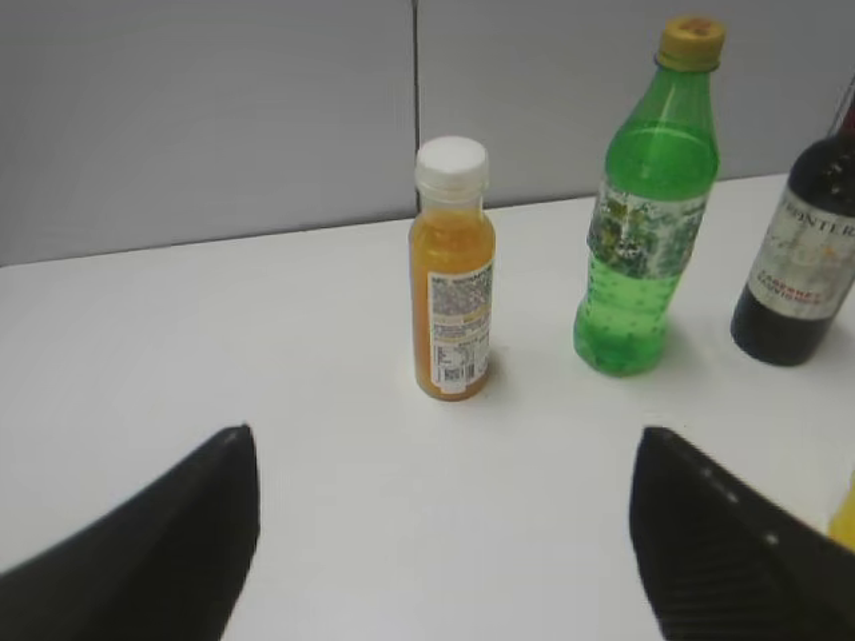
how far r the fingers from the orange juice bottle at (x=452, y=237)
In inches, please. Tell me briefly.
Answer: Something like 10 in.
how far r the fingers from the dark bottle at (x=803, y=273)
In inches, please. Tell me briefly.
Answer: Something like 14 in.
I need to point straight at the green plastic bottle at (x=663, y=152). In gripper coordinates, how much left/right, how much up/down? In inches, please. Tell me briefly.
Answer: It's 5 in to the right and 1 in up.
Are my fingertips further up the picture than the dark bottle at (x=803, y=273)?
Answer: No.
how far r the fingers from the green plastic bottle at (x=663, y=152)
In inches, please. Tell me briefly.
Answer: Something like 11 in.
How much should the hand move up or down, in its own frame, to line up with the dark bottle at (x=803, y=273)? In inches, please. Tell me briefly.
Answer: Shift 2 in down.
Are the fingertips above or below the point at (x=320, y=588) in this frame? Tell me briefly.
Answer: The fingertips appear above the point at (x=320, y=588) in the frame.
